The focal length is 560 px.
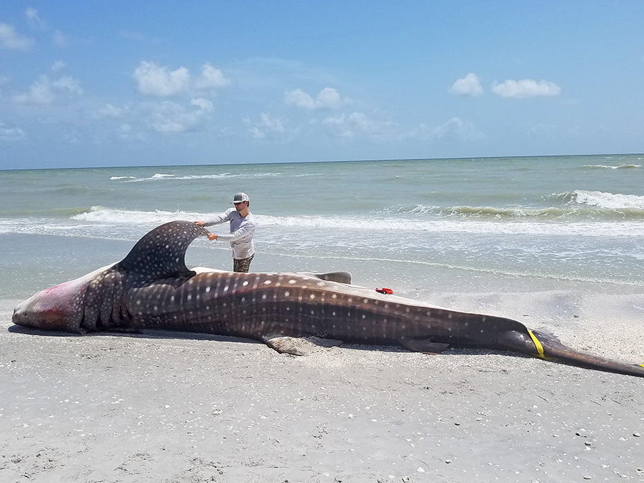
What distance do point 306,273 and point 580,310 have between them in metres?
3.55

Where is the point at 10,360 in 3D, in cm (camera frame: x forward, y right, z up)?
(575, -314, -120)

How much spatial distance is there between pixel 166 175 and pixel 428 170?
122 feet

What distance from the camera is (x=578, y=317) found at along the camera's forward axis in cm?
679

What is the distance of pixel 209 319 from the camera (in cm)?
629

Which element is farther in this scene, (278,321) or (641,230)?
(641,230)

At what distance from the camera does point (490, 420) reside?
4177mm

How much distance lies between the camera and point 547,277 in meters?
8.96

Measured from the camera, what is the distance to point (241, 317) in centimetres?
617

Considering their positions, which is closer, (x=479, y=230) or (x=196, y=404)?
(x=196, y=404)

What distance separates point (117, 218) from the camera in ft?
73.8

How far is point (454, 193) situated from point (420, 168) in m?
42.1

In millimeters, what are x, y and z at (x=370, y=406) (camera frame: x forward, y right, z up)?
(4452, 388, -1315)

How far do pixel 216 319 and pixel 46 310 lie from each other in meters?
2.12

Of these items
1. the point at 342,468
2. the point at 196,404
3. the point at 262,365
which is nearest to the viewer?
the point at 342,468

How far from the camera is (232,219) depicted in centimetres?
765

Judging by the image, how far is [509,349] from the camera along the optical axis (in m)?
5.50

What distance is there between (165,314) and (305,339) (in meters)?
1.72

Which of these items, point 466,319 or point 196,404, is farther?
point 466,319

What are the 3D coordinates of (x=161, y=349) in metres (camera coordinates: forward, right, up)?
(6.04, -1.72, -1.15)

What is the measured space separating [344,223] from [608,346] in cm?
1272

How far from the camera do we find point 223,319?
20.4 ft

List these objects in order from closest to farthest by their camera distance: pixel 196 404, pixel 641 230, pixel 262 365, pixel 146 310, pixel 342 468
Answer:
pixel 342 468 → pixel 196 404 → pixel 262 365 → pixel 146 310 → pixel 641 230
